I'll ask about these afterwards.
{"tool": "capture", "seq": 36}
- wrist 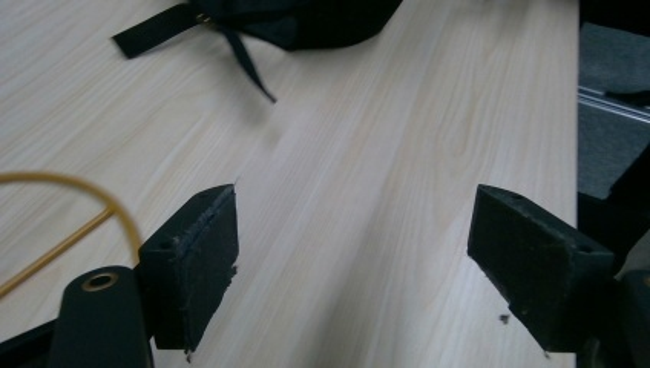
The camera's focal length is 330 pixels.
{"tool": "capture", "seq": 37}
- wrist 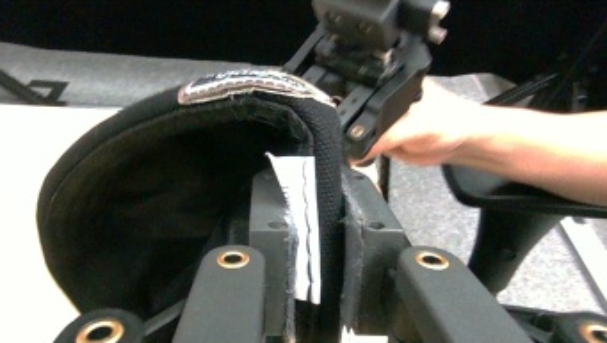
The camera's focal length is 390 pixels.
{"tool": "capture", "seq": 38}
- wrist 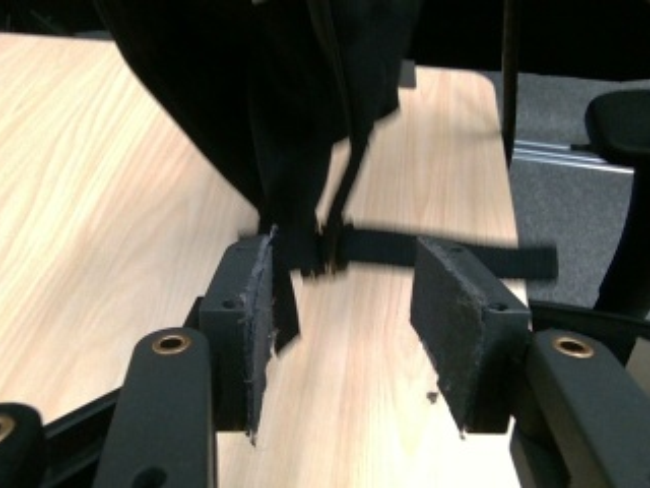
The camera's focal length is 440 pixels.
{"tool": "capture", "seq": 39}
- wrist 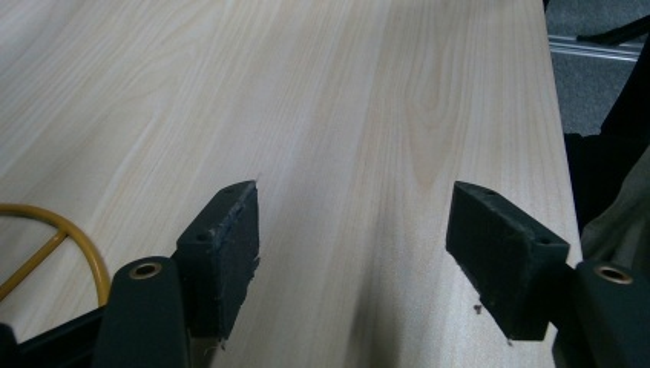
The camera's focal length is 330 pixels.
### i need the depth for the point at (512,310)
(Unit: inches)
3.0

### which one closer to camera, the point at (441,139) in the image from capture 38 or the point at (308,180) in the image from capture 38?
point at (308,180) in the image from capture 38

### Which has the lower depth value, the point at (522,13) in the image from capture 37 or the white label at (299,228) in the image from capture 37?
white label at (299,228) in the image from capture 37

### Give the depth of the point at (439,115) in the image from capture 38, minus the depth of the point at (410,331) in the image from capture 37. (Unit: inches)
12.8

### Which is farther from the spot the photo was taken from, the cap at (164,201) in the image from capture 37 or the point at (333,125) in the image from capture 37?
cap at (164,201) in the image from capture 37

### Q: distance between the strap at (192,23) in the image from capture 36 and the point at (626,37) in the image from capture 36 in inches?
72.6

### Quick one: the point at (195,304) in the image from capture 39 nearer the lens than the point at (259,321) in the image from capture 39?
yes

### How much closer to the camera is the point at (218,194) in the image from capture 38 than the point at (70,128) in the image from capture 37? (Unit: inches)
2.7

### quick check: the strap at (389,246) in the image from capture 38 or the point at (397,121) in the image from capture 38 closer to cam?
strap at (389,246) in the image from capture 38

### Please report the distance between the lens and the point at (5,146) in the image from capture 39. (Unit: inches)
7.5

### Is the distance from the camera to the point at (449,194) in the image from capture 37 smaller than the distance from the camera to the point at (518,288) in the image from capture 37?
no

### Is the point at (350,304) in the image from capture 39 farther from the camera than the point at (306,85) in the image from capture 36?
no

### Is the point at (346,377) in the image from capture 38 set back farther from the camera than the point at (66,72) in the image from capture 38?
no

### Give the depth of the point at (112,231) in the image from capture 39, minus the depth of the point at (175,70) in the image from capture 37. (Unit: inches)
-57.0

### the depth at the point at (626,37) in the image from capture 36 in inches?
54.8

